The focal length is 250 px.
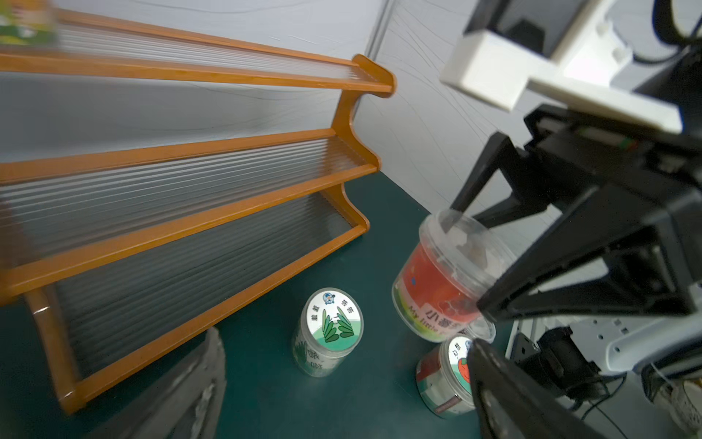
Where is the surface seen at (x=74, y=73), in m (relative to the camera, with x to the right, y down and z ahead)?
(-0.178, -0.085, 0.160)

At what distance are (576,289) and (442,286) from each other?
0.063 m

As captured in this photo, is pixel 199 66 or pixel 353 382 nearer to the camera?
pixel 199 66

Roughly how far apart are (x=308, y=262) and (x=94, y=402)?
11.57 inches

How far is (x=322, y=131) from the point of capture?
0.529 m

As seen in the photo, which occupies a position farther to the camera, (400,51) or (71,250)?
(400,51)

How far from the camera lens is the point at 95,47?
0.188m

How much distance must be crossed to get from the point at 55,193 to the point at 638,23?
0.898m

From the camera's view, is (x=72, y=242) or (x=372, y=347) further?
(x=372, y=347)

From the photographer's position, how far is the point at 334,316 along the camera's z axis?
12.77 inches

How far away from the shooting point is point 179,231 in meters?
0.253

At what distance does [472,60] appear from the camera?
0.097 meters

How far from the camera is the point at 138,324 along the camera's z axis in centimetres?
31.7

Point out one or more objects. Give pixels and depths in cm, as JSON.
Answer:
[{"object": "seed container", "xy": [437, 289], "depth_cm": 14.5}]

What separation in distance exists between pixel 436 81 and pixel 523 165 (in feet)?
2.055

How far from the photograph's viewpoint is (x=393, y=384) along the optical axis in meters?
0.377

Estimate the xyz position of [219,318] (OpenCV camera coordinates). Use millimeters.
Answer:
(-179, 139, 344)

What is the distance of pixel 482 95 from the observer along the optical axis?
100 millimetres
